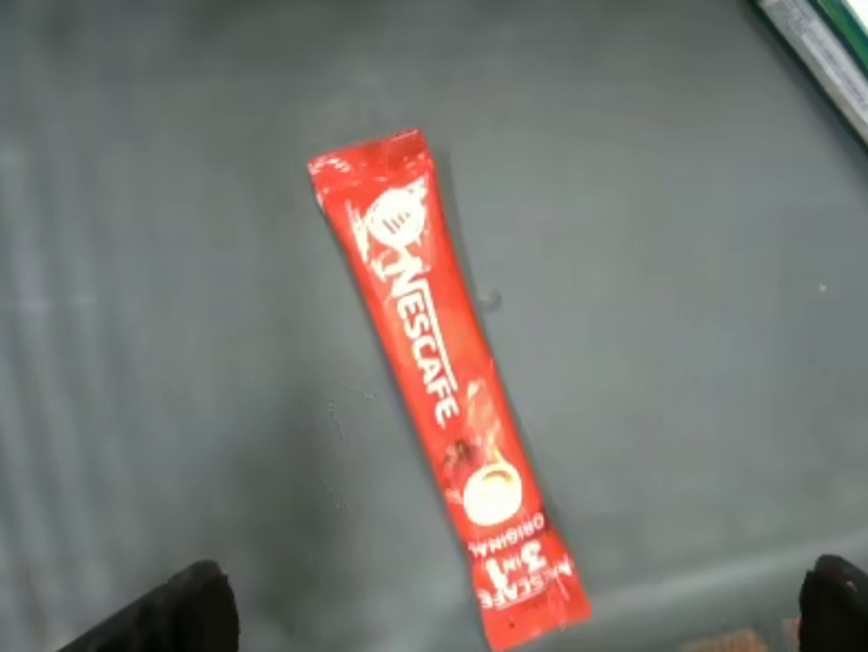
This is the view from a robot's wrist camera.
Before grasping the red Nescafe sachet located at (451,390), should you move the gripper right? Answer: no
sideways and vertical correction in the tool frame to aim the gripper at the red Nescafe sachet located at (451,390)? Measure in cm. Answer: 2.0 cm left / 3.2 cm down
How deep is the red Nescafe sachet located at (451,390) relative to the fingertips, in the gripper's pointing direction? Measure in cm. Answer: about 11.3 cm
